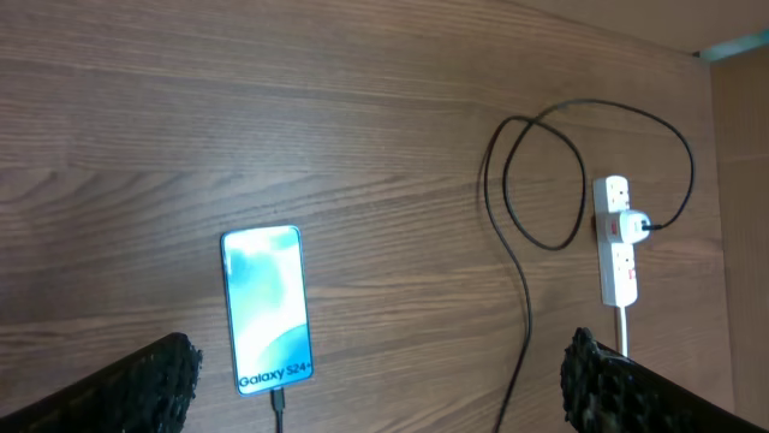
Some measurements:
How far are you from the phone @ x=260, y=250? Measure from the fingertips. Answer in a sentence. -> Measured from the fingertips, the phone @ x=260, y=250 is 31.3 centimeters away.
